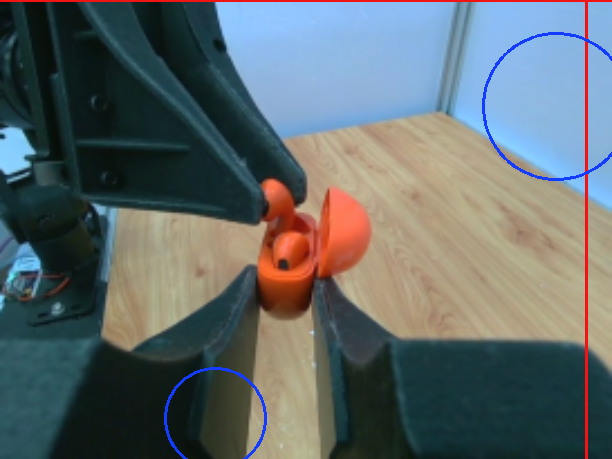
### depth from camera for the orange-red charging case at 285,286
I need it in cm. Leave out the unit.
12.4

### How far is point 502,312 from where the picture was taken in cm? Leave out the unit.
41.1

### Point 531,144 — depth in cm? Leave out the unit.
68.4

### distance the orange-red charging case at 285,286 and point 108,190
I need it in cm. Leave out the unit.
8.5

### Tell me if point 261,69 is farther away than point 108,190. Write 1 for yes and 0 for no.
1

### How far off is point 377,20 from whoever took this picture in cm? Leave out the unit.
72.9

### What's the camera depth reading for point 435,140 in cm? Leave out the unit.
75.2

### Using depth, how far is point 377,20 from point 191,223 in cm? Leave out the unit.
53.8

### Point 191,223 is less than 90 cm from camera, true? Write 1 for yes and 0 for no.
1

